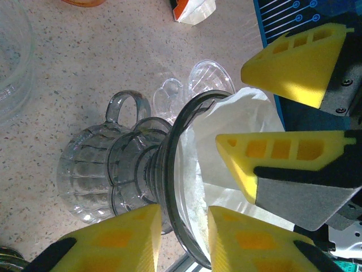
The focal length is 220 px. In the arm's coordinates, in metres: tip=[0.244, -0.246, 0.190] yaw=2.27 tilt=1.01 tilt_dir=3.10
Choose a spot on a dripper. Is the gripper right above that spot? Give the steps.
Dripper: at (168, 170)
Where the gripper would land: (184, 216)
Error right in the image ≈ -0.006 m
Error up in the image ≈ 0.019 m
Image right, in the arm's axes = (cos(yaw), sin(yaw)) = (cos(2.27), sin(2.27)) = (-0.644, 0.765)
Image up, in the arm's axes = (-sin(yaw), cos(yaw)) = (-0.765, -0.644)
Move = error right × image right + error up × image up = -0.006 × (-0.644, 0.765) + 0.019 × (-0.765, -0.644) = (-0.011, -0.017) m
Goal = tip + move = (0.244, -0.246) + (-0.011, -0.017) = (0.233, -0.263) m
Length of the move = √((-0.011)² + (-0.017)²) = 0.02025 m
Lined up (within 0.02 m)? 0.02025 ≥ 0.02, so no
